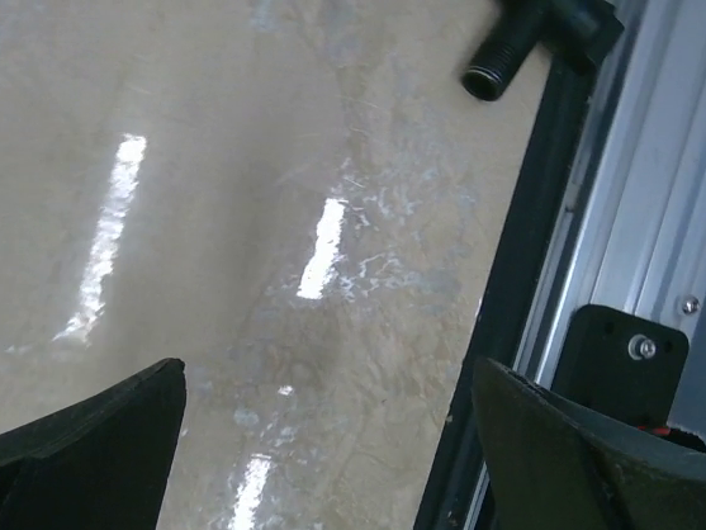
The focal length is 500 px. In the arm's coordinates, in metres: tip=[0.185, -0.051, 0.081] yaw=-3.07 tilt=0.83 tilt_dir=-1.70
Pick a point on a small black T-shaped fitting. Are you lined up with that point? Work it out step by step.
Small black T-shaped fitting: pixel (581, 31)
Spot straight below the gripper: (296, 342)
Error right in the picture ≈ 0.123 m
Error up in the picture ≈ 0.136 m
Picture right, in the arm's axes = (cos(yaw), sin(yaw)) = (cos(-3.07), sin(-3.07)) = (-0.997, -0.072)
Picture up, in the arm's axes = (-sin(yaw), cos(yaw)) = (0.072, -0.997)
Move = error right · picture right + error up · picture up = 0.123 · (-0.997, -0.072) + 0.136 · (0.072, -0.997) = (-0.113, -0.144) m
Target = tip + move = (0.185, -0.051) + (-0.113, -0.144) = (0.072, -0.195) m
Distance to move = √((-0.113)² + (-0.144)²) = 0.183 m
Lined up (within 0.02 m)? 0.183 ≥ 0.02, so no
